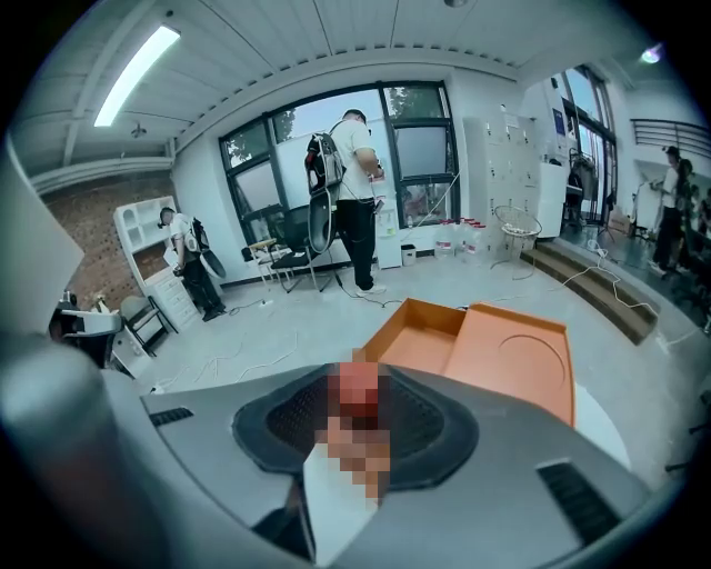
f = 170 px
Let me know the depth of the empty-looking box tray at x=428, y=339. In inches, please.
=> 10.9
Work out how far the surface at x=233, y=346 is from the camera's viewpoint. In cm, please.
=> 133.7
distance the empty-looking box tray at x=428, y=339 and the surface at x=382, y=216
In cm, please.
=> 184.8
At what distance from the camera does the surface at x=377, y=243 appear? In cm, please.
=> 205.2
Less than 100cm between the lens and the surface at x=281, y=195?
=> nope
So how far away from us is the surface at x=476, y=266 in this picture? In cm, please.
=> 185.0
